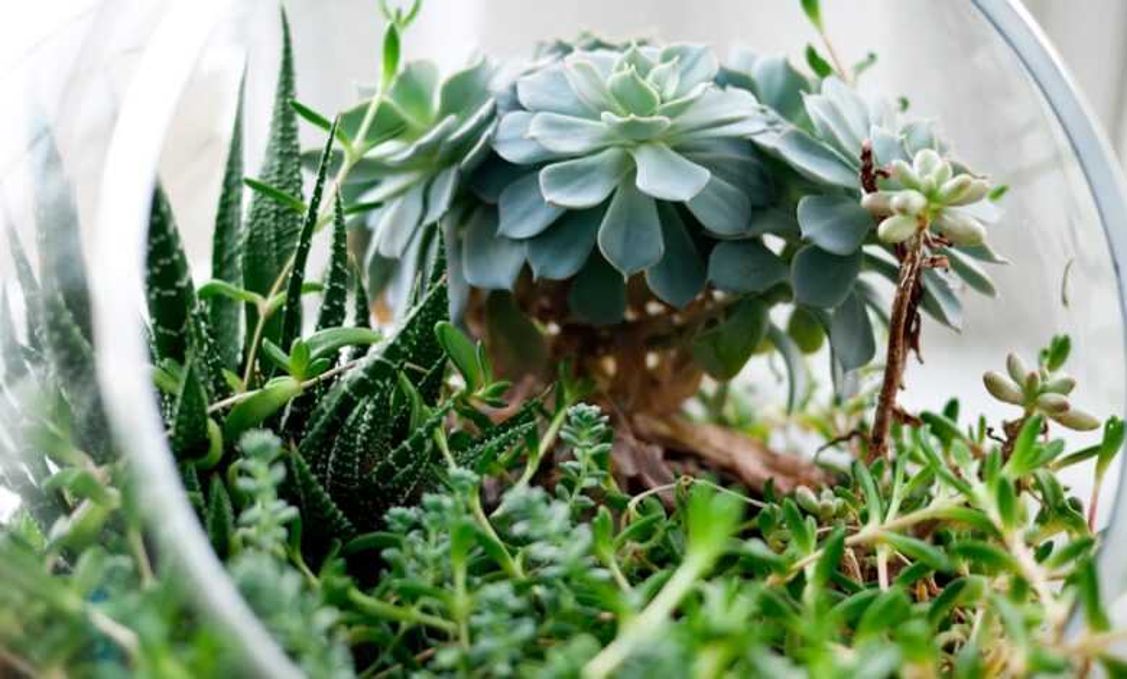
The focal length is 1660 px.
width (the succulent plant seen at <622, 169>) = 7.3 centimeters.
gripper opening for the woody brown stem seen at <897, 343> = 0.4 centimeters.
